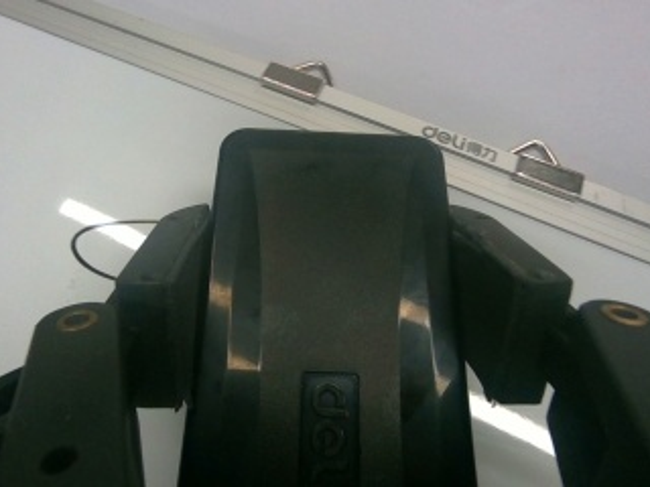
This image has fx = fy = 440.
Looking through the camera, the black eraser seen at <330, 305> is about 76 mm away.
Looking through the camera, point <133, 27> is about 141 mm away.
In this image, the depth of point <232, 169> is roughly 87 mm.
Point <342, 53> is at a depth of 156 mm.
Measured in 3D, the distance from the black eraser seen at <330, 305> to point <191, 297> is 24 mm.
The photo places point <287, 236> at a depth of 80 mm.
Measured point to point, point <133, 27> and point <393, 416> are 143 mm apart.
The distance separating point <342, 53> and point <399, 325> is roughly 114 mm.
